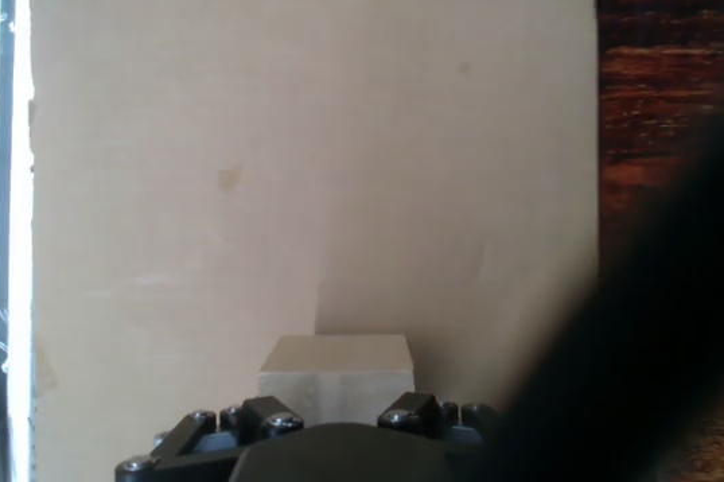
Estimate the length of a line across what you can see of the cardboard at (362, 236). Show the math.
Physical size ~ 29.0 cm
Opposite edges: (34, 240), (595, 234)
Size in the image = sqrt((595 - 34)**2 + (240 - 234)**2) = 561 px
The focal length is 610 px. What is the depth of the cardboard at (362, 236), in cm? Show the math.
Distance = focal length * physical size / size in the image = 610 * 29.0 / 561 = 31.5 cm
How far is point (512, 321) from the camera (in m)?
0.307
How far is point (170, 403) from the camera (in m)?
0.314
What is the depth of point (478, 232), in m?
0.308
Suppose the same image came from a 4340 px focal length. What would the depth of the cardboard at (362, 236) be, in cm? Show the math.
Distance = focal length * physical size / size in the image = 4340 * 29.0 / 561 = 224.3 cm
